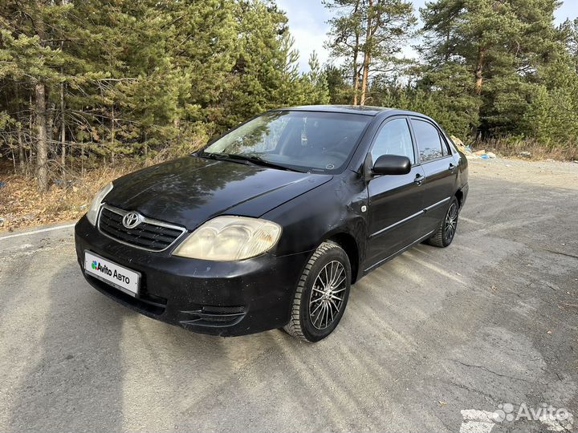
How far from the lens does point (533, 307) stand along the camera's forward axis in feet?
11.3

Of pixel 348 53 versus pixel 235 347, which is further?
pixel 348 53

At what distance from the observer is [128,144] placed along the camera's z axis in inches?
367

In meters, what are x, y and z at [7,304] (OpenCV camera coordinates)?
(-2.18, 0.68, 3.00)

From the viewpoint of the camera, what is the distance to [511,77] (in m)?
24.1

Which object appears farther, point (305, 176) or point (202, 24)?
point (202, 24)

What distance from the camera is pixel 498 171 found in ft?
43.9

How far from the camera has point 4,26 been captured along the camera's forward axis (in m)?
6.43

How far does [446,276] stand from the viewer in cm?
402

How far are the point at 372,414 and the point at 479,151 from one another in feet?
70.8

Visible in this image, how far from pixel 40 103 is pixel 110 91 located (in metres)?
1.31

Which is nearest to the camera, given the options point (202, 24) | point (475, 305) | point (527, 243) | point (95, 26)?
point (475, 305)

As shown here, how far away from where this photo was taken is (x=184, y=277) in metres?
2.12

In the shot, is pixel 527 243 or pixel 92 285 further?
pixel 527 243

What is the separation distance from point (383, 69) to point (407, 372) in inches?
982

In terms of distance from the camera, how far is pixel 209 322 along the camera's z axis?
7.18ft

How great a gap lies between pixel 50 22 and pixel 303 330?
7.51 m

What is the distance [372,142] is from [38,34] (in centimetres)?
700

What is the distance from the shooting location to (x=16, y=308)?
295cm

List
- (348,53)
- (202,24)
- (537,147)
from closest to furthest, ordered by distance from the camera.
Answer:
(202,24), (537,147), (348,53)

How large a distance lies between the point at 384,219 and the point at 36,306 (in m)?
2.83

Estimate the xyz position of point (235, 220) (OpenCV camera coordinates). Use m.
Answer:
(-0.31, 0.02, 2.27)

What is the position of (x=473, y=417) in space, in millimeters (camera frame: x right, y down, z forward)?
(993, 1084, 2090)
